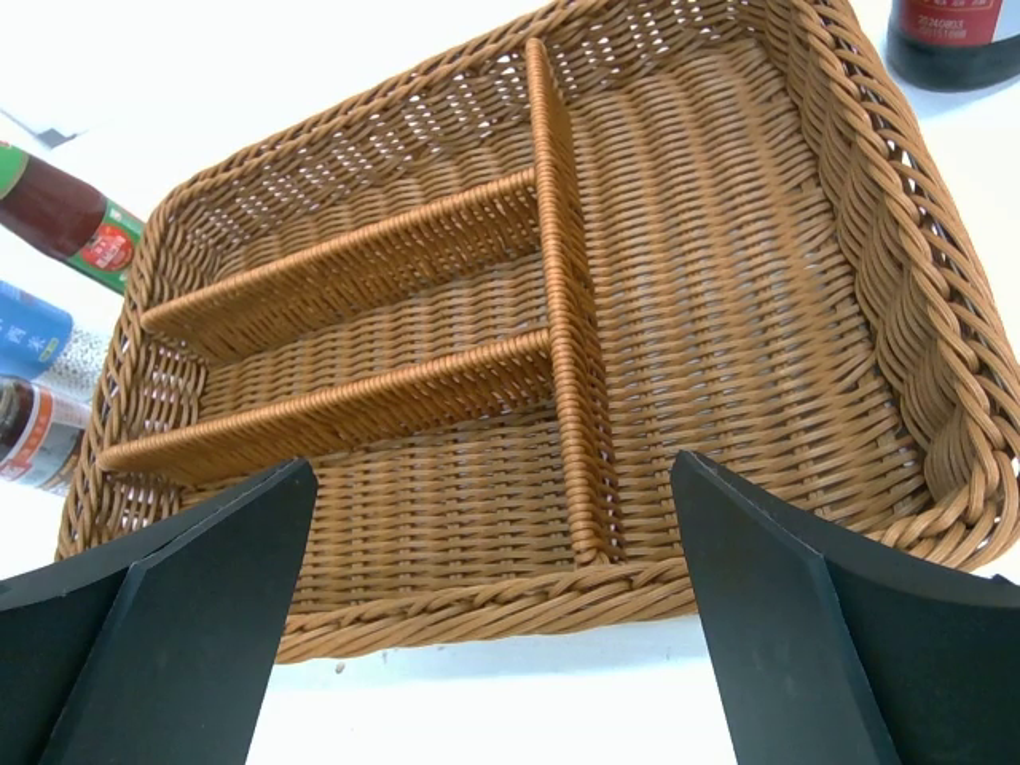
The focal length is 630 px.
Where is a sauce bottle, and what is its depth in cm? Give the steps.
Location: (51, 207)
Endpoints: (43, 253), (80, 181)
Size in pixels = sqrt((80 - 43)^2 + (253 - 181)^2) = 81 px
Physical size: about 5.0 cm
Distance from the camera = focal length * physical size / size in pixels = 630 * 5.0 / 81 = 38.9 cm
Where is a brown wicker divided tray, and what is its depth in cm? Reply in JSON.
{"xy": [625, 235], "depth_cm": 30.1}
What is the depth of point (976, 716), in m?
0.056
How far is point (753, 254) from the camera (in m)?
0.270
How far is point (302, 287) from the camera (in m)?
0.335
